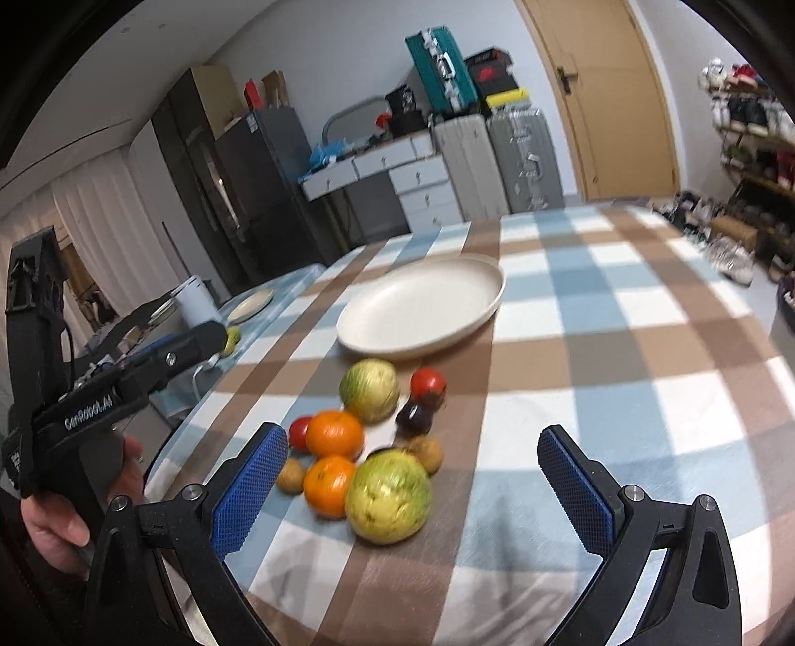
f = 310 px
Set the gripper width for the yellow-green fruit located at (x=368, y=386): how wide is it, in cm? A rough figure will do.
5

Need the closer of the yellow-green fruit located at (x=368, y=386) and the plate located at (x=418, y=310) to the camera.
yellow-green fruit

